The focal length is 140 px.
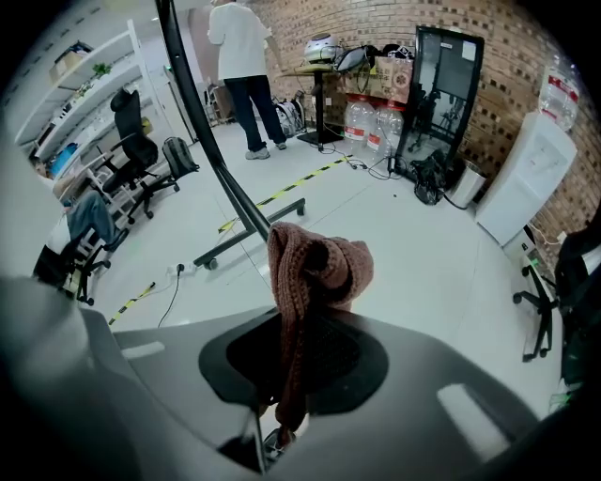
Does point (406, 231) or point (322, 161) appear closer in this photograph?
point (406, 231)

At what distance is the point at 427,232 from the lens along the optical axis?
0.567 m

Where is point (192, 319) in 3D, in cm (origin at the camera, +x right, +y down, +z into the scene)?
(-41.1, 32.9, 45.2)

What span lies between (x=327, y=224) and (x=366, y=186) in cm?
41.7

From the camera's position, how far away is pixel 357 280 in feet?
0.310

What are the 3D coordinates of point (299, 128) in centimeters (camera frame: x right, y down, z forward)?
(6.1, -147.4, 163.4)

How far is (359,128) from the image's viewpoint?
876mm

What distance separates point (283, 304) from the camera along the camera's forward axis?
0.092 meters

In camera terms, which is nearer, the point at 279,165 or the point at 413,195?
the point at 413,195

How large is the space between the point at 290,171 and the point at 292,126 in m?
0.996

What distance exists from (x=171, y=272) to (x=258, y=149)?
115.4cm

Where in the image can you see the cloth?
(315, 267)

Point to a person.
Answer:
[243, 75]

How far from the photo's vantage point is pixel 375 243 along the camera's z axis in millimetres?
571

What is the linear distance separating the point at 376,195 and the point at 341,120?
1.234 metres

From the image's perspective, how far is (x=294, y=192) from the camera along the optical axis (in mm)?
833

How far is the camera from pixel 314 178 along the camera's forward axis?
2.951 feet

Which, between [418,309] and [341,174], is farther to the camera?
[341,174]

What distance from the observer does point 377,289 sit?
0.459 meters
